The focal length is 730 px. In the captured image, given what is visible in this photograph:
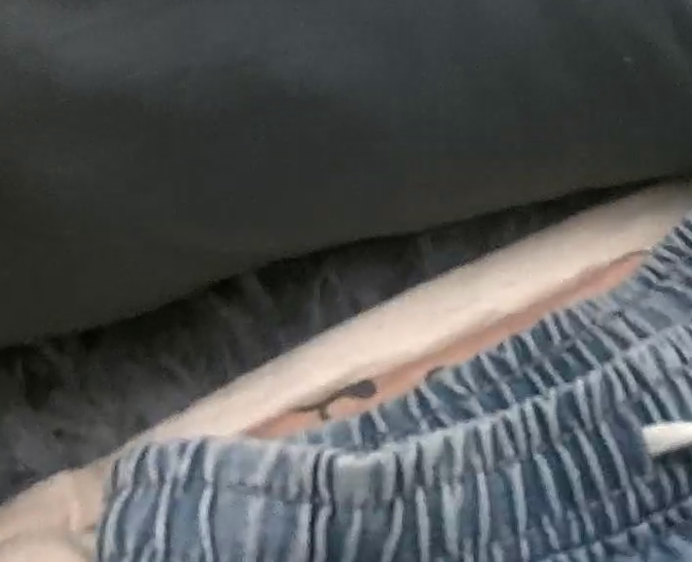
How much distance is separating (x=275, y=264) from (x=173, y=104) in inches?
3.04

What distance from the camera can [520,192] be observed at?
231 mm

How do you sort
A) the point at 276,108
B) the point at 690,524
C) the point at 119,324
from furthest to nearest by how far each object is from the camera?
the point at 119,324, the point at 276,108, the point at 690,524

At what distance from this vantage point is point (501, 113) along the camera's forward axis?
207 mm

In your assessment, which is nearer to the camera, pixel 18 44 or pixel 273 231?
pixel 18 44

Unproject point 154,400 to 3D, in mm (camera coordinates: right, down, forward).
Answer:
(-58, 34, 213)

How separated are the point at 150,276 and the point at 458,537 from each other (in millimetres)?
119

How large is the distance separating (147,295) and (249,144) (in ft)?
0.199

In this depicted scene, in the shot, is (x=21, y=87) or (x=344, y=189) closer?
(x=21, y=87)

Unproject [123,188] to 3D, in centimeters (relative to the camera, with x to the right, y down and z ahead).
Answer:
(-5.8, -2.6, 18.5)

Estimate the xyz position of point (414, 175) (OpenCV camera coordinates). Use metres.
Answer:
(0.020, -0.032, 0.216)

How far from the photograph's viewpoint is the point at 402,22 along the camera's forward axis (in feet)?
0.594

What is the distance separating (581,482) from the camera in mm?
152

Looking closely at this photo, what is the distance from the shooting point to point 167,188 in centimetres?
19.1

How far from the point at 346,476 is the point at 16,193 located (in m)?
0.110

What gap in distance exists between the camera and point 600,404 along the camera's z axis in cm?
15.8

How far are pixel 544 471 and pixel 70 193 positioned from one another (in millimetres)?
135

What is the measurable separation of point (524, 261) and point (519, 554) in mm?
107

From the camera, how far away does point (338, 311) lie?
0.227m

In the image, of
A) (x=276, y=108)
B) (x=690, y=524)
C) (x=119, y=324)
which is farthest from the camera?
(x=119, y=324)

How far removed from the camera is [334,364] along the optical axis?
20.8 centimetres

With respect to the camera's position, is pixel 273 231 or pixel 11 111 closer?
pixel 11 111

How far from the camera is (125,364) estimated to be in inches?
8.73
